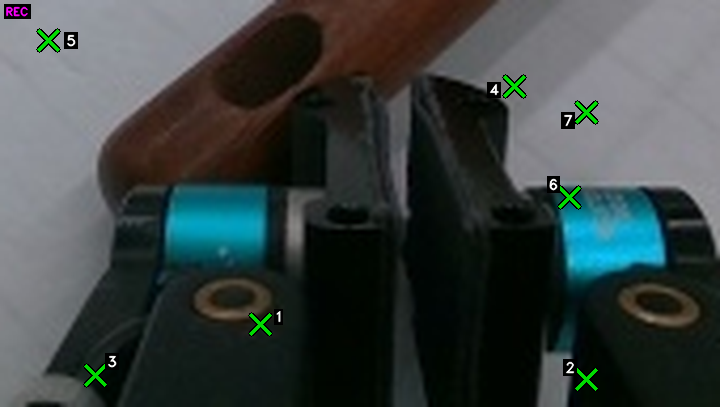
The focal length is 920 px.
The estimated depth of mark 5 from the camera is 0.121 m.
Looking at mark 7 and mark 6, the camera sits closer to mark 6.
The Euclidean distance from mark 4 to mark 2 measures 0.063 m.
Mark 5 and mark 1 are 0.076 m apart.
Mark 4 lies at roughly 0.125 m from the camera.
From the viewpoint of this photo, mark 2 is 0.069 m away.
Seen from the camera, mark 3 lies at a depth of 0.066 m.
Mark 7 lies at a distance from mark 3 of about 0.080 m.
